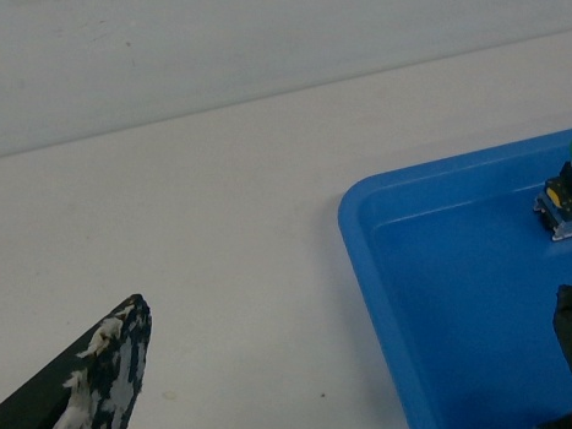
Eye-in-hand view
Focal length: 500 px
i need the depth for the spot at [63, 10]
40.7 centimeters.

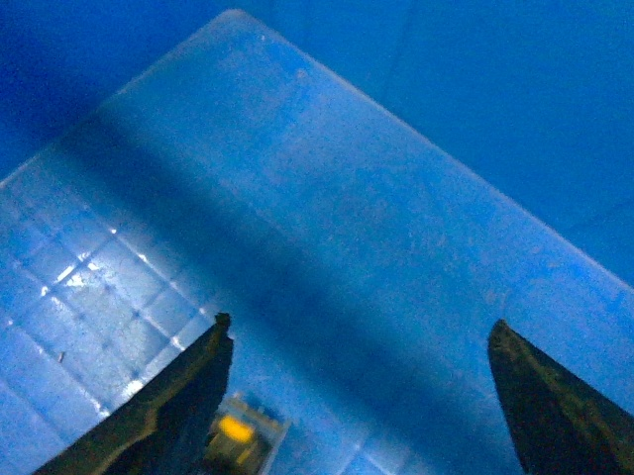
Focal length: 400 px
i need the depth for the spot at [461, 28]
18.2 centimeters.

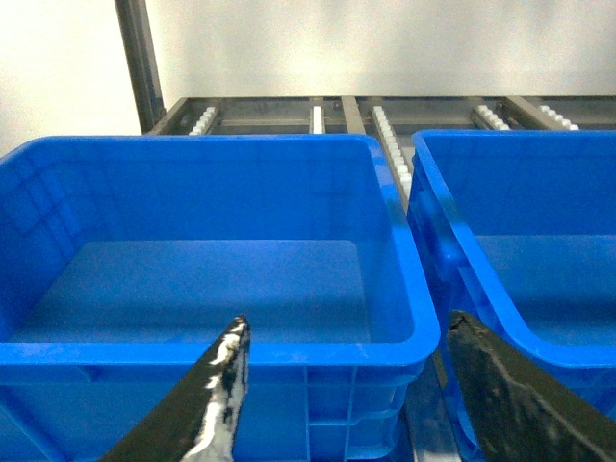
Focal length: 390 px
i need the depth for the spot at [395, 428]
30.1 centimeters.

